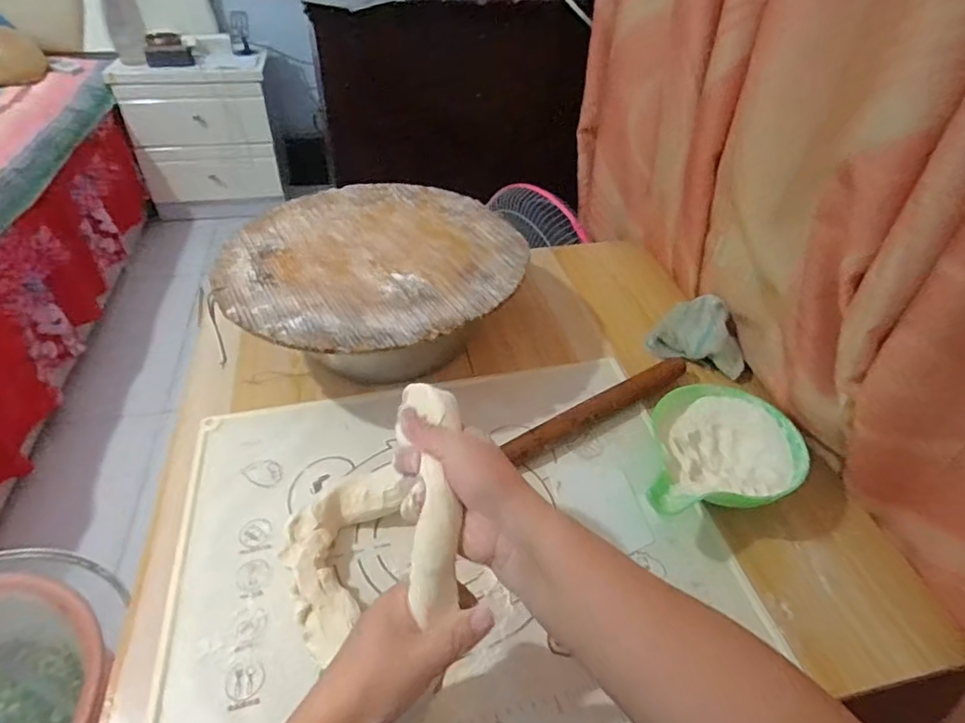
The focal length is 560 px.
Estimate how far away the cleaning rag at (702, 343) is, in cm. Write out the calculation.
Edges: (645, 341), (738, 341)
Actual span: about 12.4 cm
Span in pixels = 738 - 645 = 93 px
Distance from the camera = focal length * actual span / span in pixels = 560 * 12.4 / 93 = 74.7 cm
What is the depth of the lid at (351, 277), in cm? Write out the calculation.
Edges: (210, 273), (525, 271)
Actual span: about 38.3 cm
Span in pixels = sqrt((525 - 210)^2 + (273 - 271)^2) = 315 px
Distance from the camera = focal length * actual span / span in pixels = 560 * 38.3 / 315 = 68.1 cm
